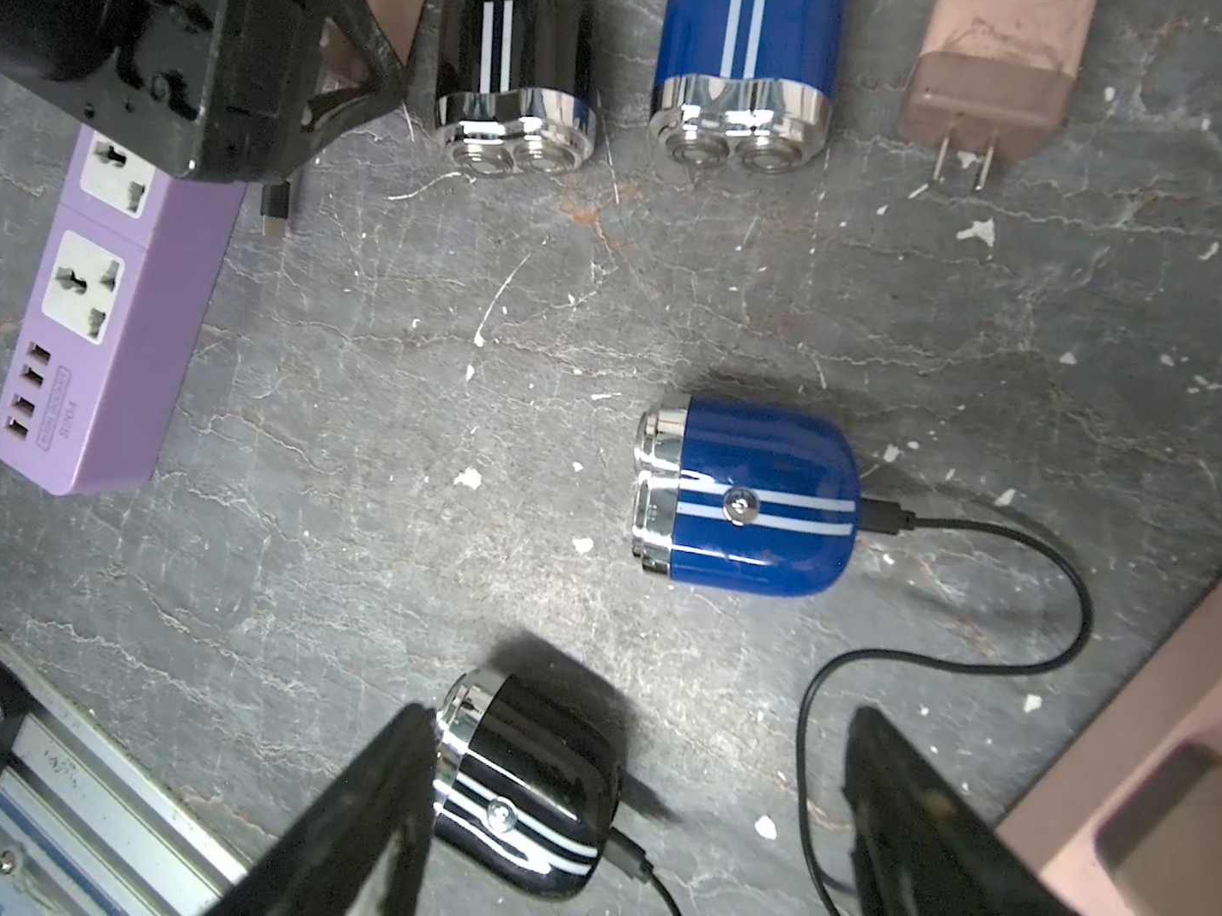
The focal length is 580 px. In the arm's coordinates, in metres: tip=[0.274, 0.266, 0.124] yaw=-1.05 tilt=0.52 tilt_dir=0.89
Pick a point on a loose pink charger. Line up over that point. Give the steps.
Loose pink charger: pixel (1000, 56)
Spot straight below the gripper: (707, 585)
Error right in the image ≈ 0.082 m
Error up in the image ≈ 0.144 m
Image right, in the arm's axes = (cos(yaw), sin(yaw)) = (cos(-1.05), sin(-1.05)) = (0.498, -0.867)
Image up, in the arm's axes = (-sin(yaw), cos(yaw)) = (0.867, 0.498)
Move = error right × image right + error up × image up = 0.082 × (0.498, -0.867) + 0.144 × (0.867, 0.498) = (0.166, 0.001) m
Goal = tip + move = (0.274, 0.266) + (0.166, 0.001) = (0.440, 0.267) m
Distance to move = √(0.166² + 0.001²) = 0.166 m
Already lined up (within 0.02 m)? 0.166 ≥ 0.02, so no
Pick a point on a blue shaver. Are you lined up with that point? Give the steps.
Blue shaver: pixel (745, 498)
Spot straight below the gripper: (707, 585)
Error right in the image ≈ 0.012 m
Error up in the image ≈ 0.027 m
Image right, in the arm's axes = (cos(yaw), sin(yaw)) = (cos(-1.05), sin(-1.05)) = (0.498, -0.867)
Image up, in the arm's axes = (-sin(yaw), cos(yaw)) = (0.867, 0.498)
Move = error right × image right + error up × image up = 0.012 × (0.498, -0.867) + 0.027 × (0.867, 0.498) = (0.029, 0.003) m
Goal = tip + move = (0.274, 0.266) + (0.029, 0.003) = (0.303, 0.269) m
Distance to move = √(0.029² + 0.003²) = 0.029 m
Lined up (within 0.02 m)? 0.029 ≥ 0.02, so no
